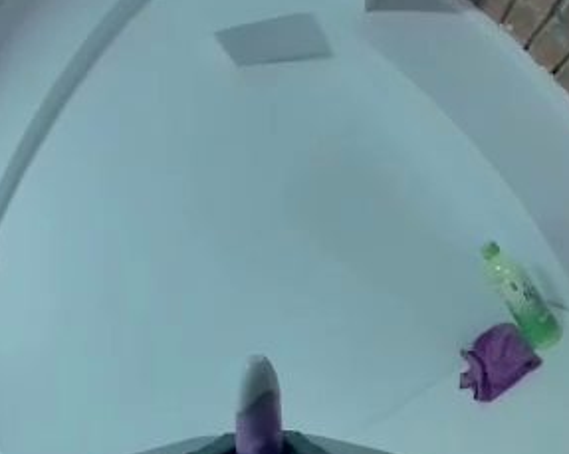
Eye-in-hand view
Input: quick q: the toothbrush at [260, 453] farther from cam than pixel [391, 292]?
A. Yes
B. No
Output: B. No
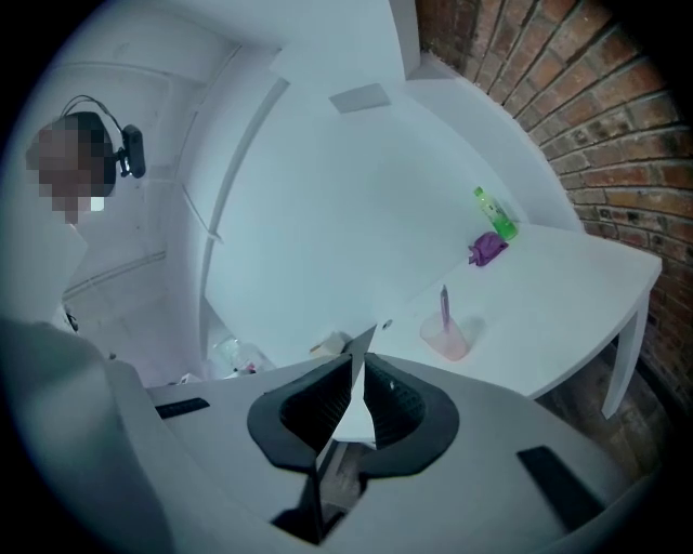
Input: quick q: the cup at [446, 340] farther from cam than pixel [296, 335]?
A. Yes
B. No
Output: B. No
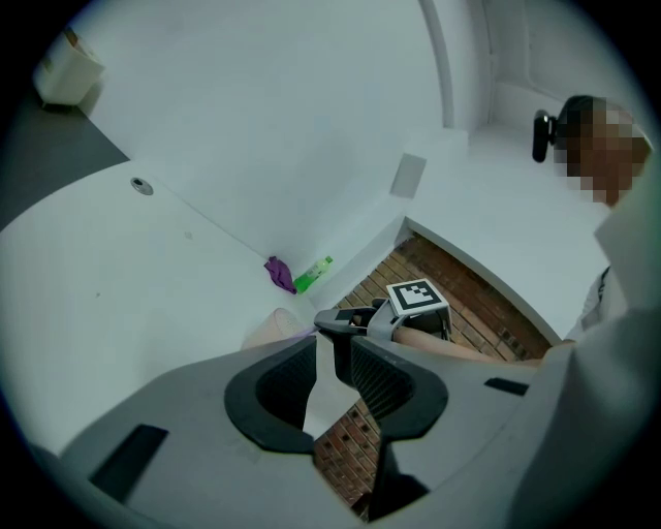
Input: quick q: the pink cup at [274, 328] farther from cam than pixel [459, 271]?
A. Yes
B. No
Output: B. No
